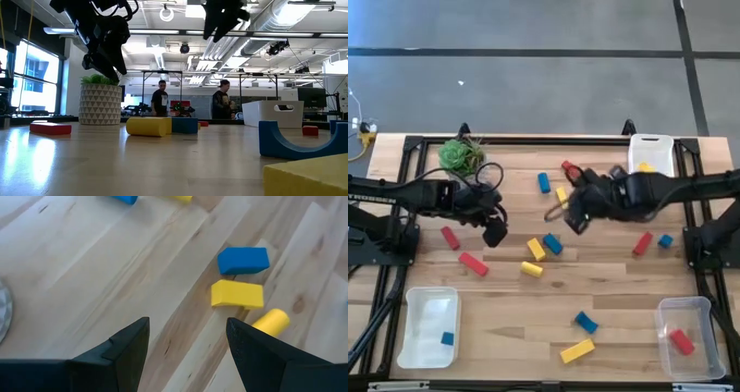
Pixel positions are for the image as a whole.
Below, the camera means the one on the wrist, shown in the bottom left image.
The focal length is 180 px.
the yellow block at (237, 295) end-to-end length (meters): 0.067
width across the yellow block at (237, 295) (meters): 0.030
